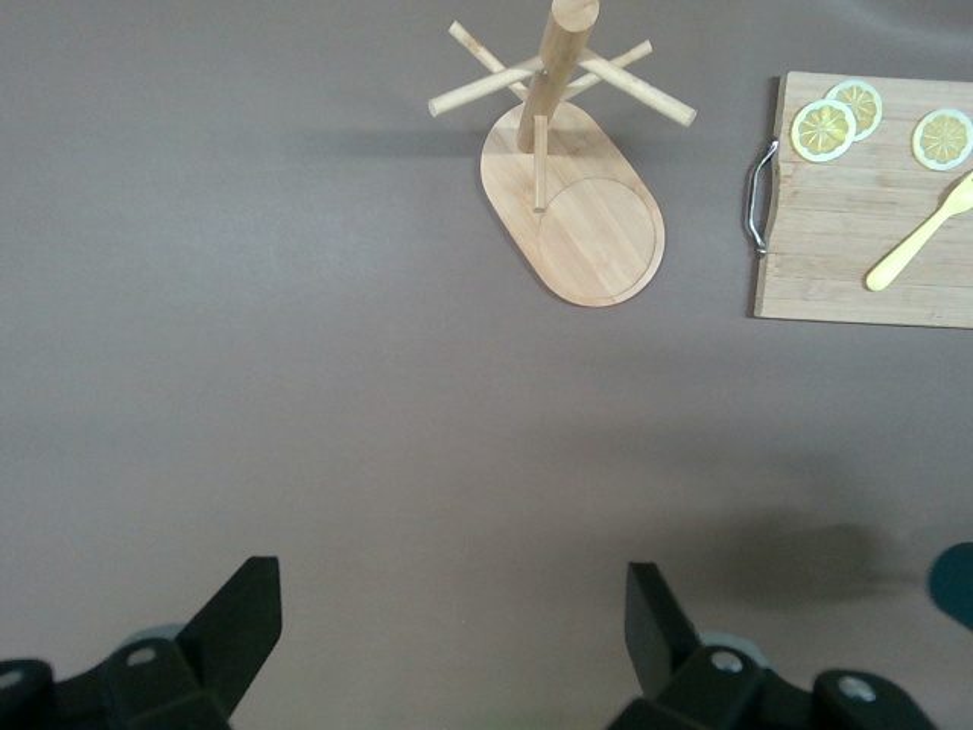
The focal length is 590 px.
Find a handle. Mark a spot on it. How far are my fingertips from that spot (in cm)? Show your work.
Where the fingertips would meet: pixel (454, 594), depth ≈ 16.4 cm
Handle: pixel (897, 259), depth ≈ 59.2 cm
Ahead = object depth - fingertip depth = 59.2 - 16.4 = 42.8 cm
Right of the fingertips ≈ 42.2 cm
Down from the fingertips ≈ -17.6 cm
Straight-line distance = sqrt(ahead^2 + right^2 + down^2) = sqrt(42.8^2 + 42.2^2 + (-17.6)^2) = 62.6 cm
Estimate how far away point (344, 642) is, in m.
0.656
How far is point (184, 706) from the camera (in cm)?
8.7
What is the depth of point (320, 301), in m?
0.603
